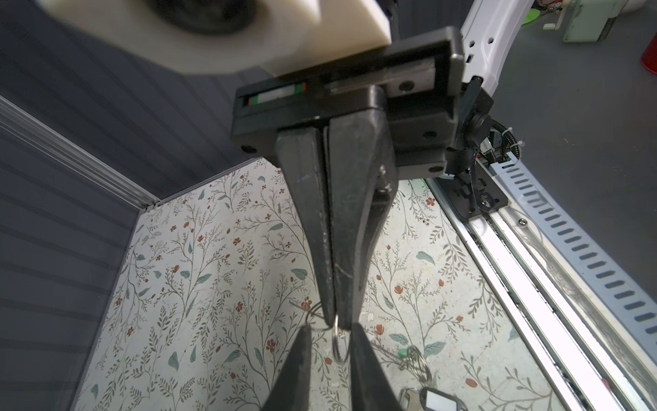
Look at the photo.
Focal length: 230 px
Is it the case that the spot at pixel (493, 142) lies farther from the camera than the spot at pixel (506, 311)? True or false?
true

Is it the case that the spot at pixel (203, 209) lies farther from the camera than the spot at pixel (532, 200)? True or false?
true

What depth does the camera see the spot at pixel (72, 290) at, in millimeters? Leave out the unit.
487

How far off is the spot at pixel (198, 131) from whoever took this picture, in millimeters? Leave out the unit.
591

